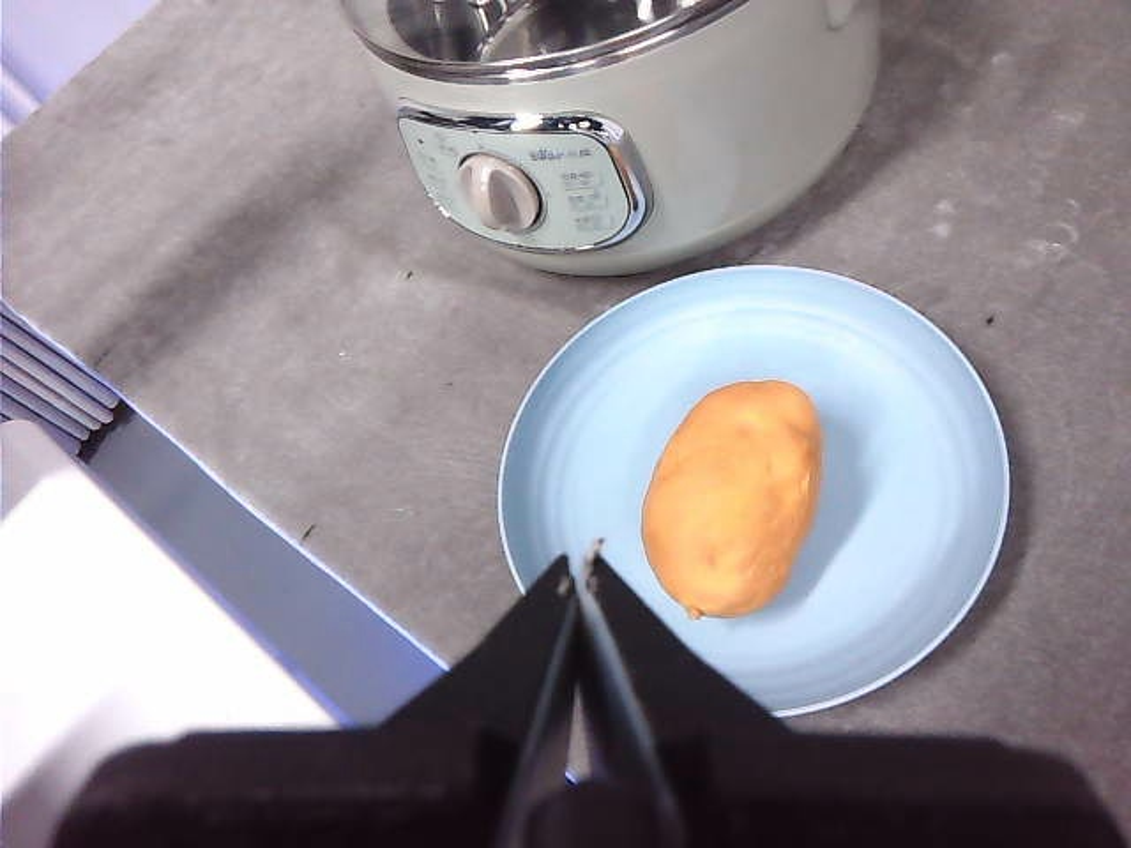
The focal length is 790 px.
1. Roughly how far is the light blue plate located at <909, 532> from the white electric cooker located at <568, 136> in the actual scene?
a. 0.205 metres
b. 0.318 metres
a
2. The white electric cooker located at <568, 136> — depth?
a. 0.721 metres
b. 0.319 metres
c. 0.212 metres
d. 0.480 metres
b
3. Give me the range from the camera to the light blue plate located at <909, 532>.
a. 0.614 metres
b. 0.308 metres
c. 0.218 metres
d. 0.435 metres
b
